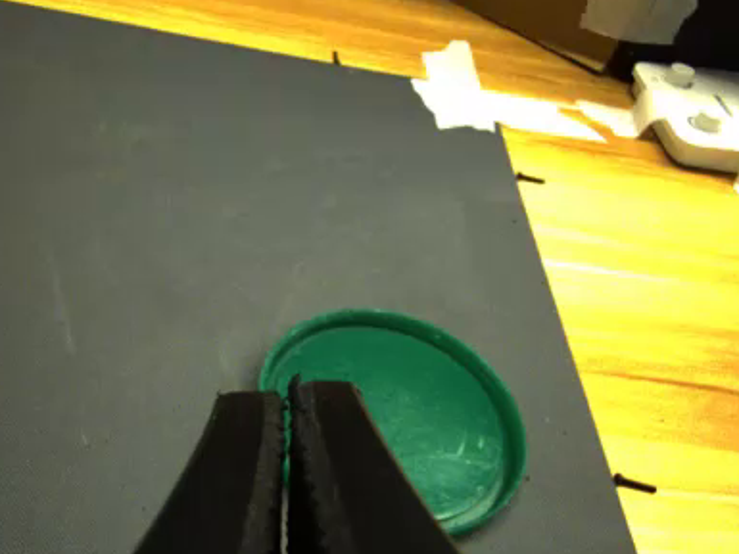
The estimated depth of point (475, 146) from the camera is 422 mm.
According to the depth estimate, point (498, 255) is 379 mm from the camera.
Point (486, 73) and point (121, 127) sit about 150 mm from each other.
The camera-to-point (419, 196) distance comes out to 394 mm.
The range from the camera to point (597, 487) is 309 mm.
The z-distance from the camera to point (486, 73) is 458 mm.
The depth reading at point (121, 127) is 385 mm.
